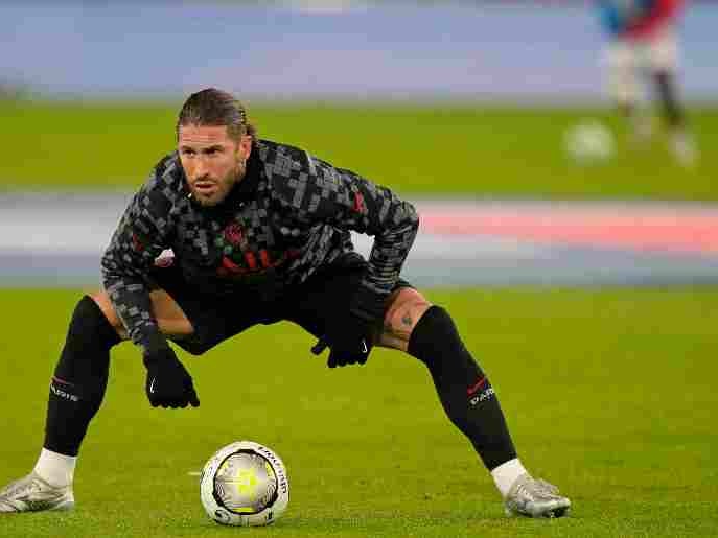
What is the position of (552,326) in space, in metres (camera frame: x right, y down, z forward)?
(1.43, 0.43, 25.33)

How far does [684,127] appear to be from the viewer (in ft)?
164

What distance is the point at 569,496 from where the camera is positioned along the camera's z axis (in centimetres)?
1463

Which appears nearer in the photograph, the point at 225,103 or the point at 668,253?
the point at 225,103

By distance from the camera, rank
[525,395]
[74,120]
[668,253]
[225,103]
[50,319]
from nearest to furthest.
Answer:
[225,103], [525,395], [50,319], [668,253], [74,120]

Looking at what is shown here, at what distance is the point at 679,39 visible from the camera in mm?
77261

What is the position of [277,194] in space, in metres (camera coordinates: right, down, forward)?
(-0.31, -0.29, 13.15)

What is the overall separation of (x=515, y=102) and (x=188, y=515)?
58660 millimetres

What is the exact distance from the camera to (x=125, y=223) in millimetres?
13375

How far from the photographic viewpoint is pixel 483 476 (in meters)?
15.6

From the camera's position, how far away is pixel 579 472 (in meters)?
15.7

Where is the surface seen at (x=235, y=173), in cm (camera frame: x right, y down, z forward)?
(-47, -36, 1310)

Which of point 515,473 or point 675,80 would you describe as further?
point 675,80

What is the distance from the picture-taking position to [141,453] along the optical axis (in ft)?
54.6

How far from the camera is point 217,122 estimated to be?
12910 millimetres

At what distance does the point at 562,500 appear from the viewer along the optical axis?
13.3m

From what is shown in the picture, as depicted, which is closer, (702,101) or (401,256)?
(401,256)

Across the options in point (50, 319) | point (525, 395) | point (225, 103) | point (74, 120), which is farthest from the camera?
point (74, 120)

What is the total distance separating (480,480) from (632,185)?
31.8 m

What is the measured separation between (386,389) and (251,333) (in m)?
4.66

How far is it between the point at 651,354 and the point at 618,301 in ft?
16.1

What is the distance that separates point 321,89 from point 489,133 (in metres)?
18.3

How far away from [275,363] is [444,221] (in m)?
17.1
